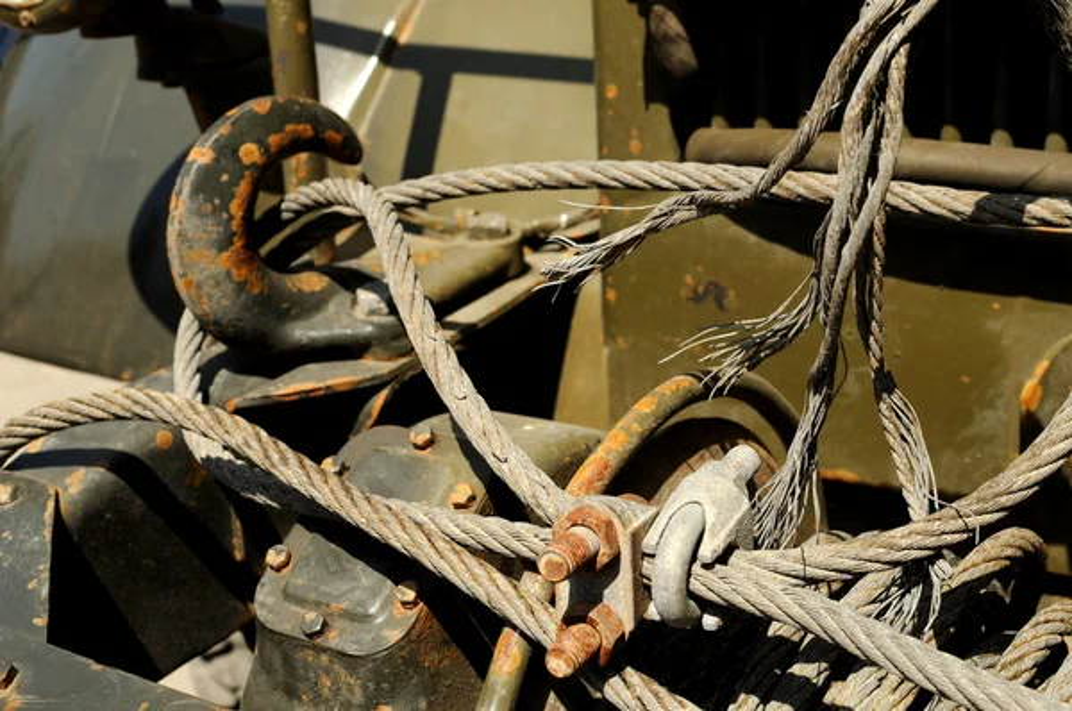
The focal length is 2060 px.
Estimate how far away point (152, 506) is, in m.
1.120
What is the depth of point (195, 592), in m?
1.140
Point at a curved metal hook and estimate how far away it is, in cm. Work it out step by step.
Position in the image: (231, 247)
Edge pixels: (242, 104), (274, 351)
Size in pixels = √((274 − 242)² + (351 − 104)²) = 249 px
Actual size ≈ 13.4 cm
Distance from the camera = focal length × actual size / size in pixels = 2060 × 13.4 / 249 = 110.9 cm
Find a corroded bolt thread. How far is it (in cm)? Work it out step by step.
Position in the image: (569, 552)
Edge pixels: (540, 574), (594, 531)
Size in pixels = √((594 − 540)² + (574 − 531)²) = 69 px
Actual size ≈ 2.8 cm
Distance from the camera = focal length × actual size / size in pixels = 2060 × 2.8 / 69 = 83.6 cm
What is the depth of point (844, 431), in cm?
119.3
